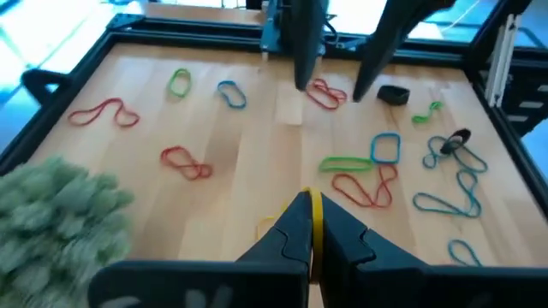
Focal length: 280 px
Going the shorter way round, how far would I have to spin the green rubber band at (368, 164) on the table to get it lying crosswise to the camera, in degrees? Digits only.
1
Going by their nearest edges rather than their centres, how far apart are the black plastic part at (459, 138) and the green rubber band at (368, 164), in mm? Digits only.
112
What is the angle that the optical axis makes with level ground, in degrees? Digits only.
53
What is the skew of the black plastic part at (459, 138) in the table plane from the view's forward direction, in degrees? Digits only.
49
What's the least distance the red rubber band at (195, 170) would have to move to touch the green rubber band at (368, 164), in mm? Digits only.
150
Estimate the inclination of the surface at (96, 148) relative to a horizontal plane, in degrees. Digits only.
0
